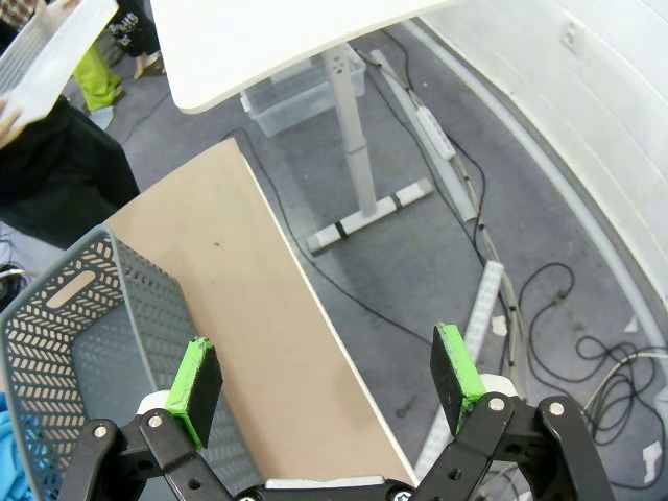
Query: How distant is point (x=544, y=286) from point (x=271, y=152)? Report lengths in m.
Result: 1.27m
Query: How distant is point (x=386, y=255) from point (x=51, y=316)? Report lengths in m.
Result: 1.17m
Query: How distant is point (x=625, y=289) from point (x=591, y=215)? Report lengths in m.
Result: 0.34m
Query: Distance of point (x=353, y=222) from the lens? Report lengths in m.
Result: 1.44m
